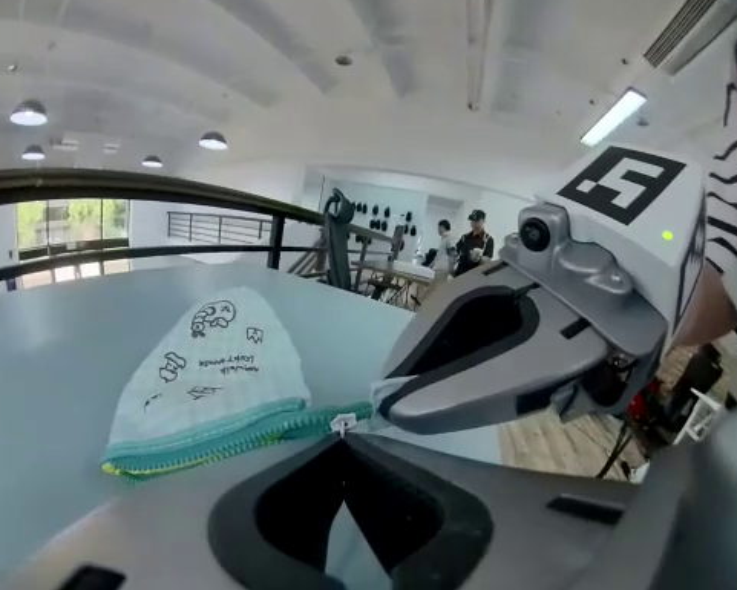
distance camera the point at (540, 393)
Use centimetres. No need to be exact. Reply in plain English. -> Depth: 8 centimeters.
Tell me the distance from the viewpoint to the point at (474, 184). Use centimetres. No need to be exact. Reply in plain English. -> It's roughly 355 centimeters from the lens.
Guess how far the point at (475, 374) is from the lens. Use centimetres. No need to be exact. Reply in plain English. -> 9 centimeters.
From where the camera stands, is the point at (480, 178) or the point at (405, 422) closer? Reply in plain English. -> The nearer one is the point at (405, 422).
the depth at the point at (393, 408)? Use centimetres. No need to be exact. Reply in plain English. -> Somewhere near 10 centimeters.
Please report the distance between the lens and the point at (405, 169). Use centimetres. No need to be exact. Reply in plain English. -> Somewhere near 388 centimeters.
